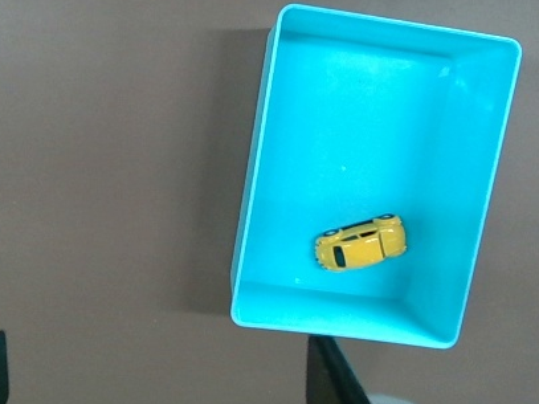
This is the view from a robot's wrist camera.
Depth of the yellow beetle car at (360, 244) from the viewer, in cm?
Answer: 57.5
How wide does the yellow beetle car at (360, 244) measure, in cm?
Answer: 4.7
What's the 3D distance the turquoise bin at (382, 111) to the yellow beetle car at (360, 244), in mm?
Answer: 156
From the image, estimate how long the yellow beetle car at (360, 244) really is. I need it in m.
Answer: 0.102
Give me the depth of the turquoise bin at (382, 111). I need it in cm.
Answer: 59.6
